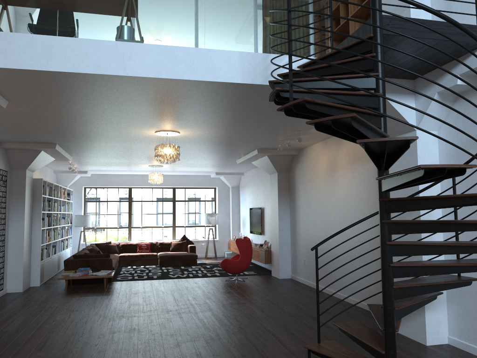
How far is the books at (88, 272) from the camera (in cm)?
934.8
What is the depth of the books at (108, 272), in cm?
939.6
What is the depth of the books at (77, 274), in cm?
894.1
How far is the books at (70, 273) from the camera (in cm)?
921.6
